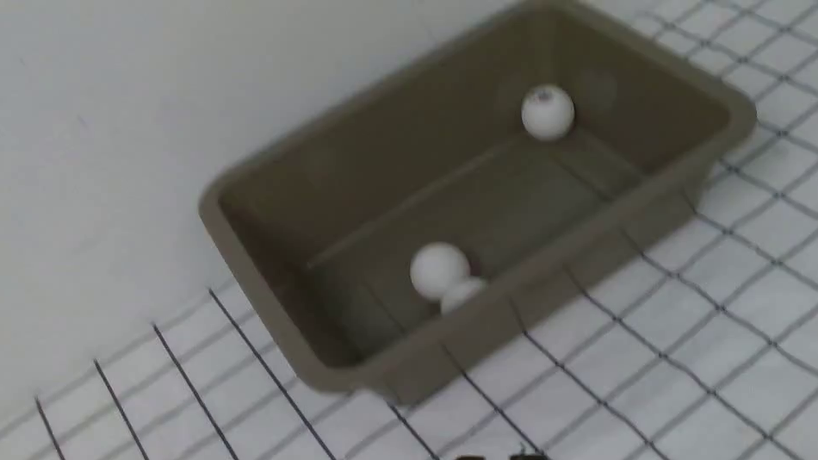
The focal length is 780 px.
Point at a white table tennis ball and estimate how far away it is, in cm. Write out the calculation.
Position in the image: (546, 106)
Endpoints: (548, 84), (548, 140)
Span in the image = 140 - 84 = 56 px
Physical span ≈ 4.1 cm
Depth = focal length * physical span / span in the image = 780 * 4.1 / 56 = 57.1 cm
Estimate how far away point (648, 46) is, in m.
0.532
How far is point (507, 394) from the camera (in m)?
0.492
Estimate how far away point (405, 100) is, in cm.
54.4
